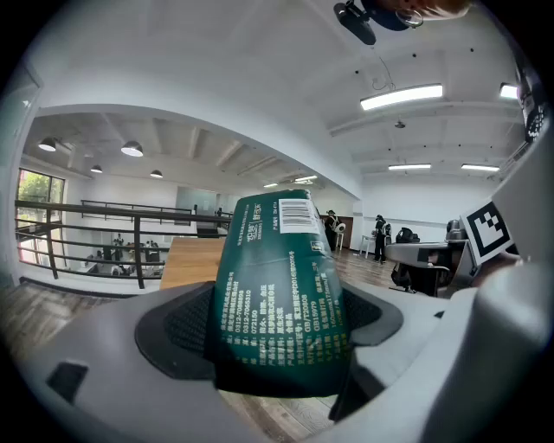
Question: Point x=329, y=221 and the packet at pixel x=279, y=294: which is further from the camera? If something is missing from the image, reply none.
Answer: Point x=329, y=221

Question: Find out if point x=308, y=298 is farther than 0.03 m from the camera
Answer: Yes

